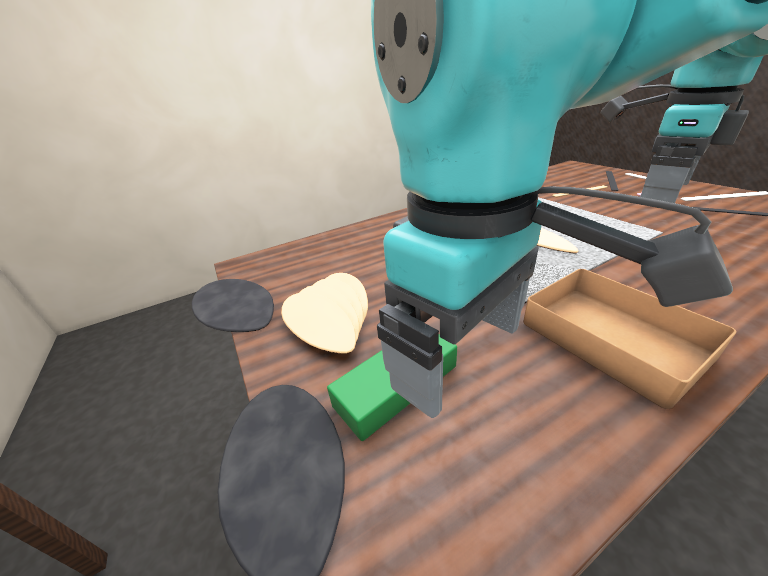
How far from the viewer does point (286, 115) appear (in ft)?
6.778

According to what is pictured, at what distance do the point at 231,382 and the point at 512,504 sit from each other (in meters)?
1.496

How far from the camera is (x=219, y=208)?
6.942ft

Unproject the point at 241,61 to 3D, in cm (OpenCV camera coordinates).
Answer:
(-81.2, -129.1, 183.2)

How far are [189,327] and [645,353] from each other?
214.7 cm

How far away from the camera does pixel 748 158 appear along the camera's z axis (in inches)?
68.56

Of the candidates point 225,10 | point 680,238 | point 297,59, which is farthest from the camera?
point 297,59

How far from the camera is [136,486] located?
3.862 ft

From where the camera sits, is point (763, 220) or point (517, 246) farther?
point (763, 220)

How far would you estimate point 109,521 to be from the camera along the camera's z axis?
1087mm

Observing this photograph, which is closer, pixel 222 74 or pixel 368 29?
pixel 222 74

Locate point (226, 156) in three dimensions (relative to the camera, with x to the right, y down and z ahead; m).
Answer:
(-0.982, -0.820, 2.004)

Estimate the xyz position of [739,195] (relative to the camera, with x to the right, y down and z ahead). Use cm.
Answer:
(112.4, -29.2, 101.6)

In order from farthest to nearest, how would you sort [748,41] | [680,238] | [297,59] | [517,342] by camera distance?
[297,59]
[517,342]
[748,41]
[680,238]

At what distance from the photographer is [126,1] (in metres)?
1.522

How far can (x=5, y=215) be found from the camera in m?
1.642

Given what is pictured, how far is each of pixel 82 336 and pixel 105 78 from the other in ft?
4.785

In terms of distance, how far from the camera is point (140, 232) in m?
1.960

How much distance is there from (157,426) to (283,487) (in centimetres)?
135.0

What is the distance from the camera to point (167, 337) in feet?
6.179

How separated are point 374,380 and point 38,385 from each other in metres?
2.146

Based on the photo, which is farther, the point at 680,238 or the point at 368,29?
the point at 368,29

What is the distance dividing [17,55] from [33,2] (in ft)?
0.772
